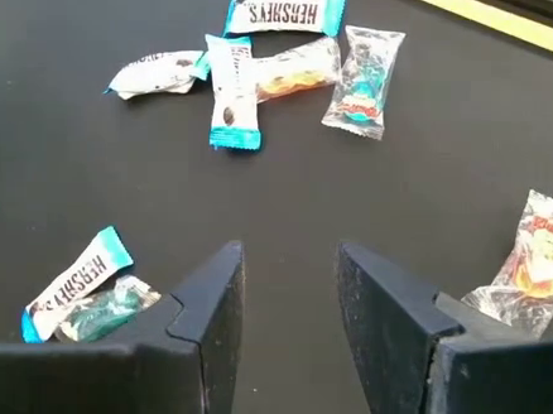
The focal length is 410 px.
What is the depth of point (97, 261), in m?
0.285
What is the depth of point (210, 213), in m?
0.279
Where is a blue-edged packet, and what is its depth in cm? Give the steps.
Position in the image: (308, 11)
Edges: (228, 11), (342, 13)
Size in pixels = sqrt((342 - 228)^2 + (13 - 11)^2) = 114 px
True size: about 8.7 cm
Depth = focal length * true size / size in pixels = 410 * 8.7 / 114 = 31.3 cm
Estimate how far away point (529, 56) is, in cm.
24.6
